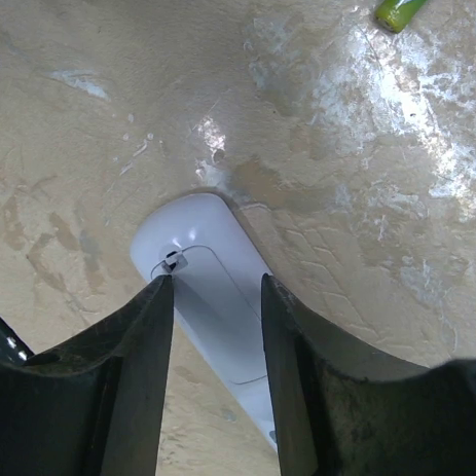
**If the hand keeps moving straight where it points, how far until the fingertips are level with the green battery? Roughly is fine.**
4 cm

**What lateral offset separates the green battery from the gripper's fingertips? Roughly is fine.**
right by 5 cm

